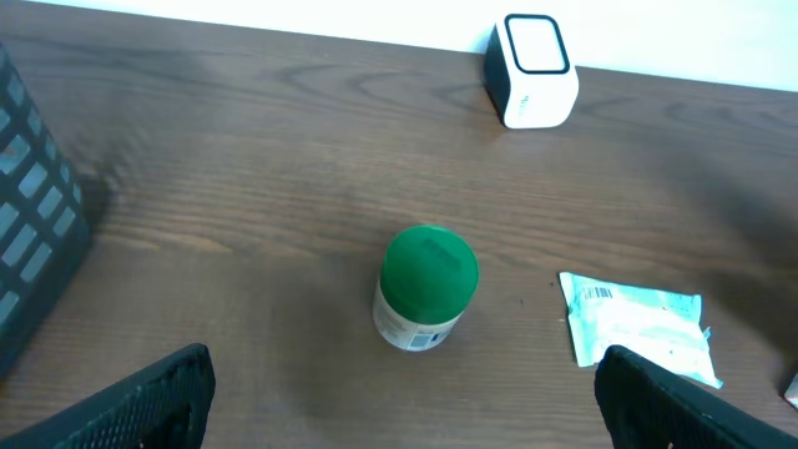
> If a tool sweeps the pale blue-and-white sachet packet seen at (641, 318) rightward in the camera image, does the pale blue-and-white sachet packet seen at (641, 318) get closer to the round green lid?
no
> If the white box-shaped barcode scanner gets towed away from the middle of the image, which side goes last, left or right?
left
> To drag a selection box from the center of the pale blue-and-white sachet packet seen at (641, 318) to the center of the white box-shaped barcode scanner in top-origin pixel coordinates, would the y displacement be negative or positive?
negative
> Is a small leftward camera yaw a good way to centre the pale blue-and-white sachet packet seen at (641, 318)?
no
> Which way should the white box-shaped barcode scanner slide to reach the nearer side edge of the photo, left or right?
right
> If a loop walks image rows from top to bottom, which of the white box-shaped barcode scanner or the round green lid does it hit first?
the white box-shaped barcode scanner
